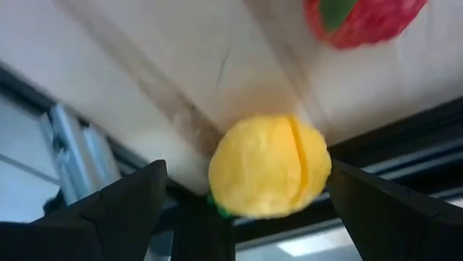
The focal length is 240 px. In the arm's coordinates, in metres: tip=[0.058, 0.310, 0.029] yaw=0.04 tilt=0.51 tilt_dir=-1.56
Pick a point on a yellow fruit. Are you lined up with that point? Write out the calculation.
Yellow fruit: at (270, 166)
Where the gripper would land: (253, 169)
Gap right in the picture ≈ 0.006 m
Gap up in the picture ≈ 0.011 m
Picture right, in the arm's axes = (cos(yaw), sin(yaw)) = (cos(0.04), sin(0.04)) = (0.999, 0.040)
Picture up, in the arm's axes = (-sin(yaw), cos(yaw)) = (-0.040, 0.999)
Move = gap right × picture right + gap up × picture up = 0.006 × (0.999, 0.040) + 0.011 × (-0.040, 0.999) = (0.006, 0.011) m
Target = tip + move = (0.058, 0.310) + (0.006, 0.011) = (0.064, 0.321) m
Distance to move = √(0.006² + 0.011²) = 0.013 m
Lined up (within 0.02 m)? 0.013 < 0.02, so yes
